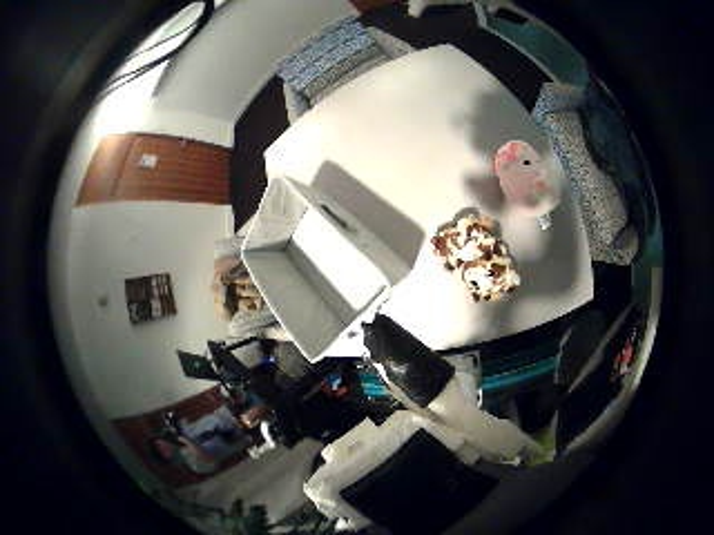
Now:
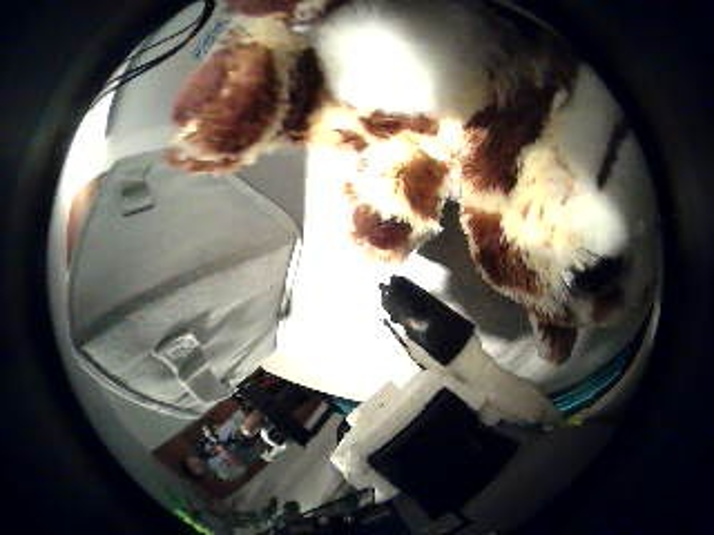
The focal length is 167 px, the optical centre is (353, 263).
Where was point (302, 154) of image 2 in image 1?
[418, 247]
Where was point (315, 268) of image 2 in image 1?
[410, 283]
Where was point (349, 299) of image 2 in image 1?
[420, 295]
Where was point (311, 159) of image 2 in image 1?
[421, 250]
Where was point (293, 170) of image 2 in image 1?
[413, 251]
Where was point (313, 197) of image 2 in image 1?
[418, 261]
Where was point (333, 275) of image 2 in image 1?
[417, 286]
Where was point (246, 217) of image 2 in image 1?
[399, 262]
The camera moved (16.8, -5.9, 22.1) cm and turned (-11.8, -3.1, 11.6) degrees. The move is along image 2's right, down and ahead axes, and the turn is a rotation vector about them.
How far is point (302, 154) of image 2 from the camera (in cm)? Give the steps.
Same point in image 1: (418, 247)
Lens distortion: too large to triangulate
Depth by eye ≈ 9.1 cm
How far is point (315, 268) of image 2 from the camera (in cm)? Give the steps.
Same point in image 1: (410, 283)
Lens distortion: small
With the camera's turn undone = (410, 283) rotated by (11.8, 3.1, -11.6) degrees = (420, 236)
Parallax in x = 420 - 315 = 105 px
Pixels from centre = 420 - 353 = 67 px
Depth = (focal length * move right - pixels from centre * move ahead) / parallax = (167 * 16.8 - 67 * 22.1) / 105 = (2805.6 - 1480.7) / 105 = 1324.9 / 105 = 12.6 cm
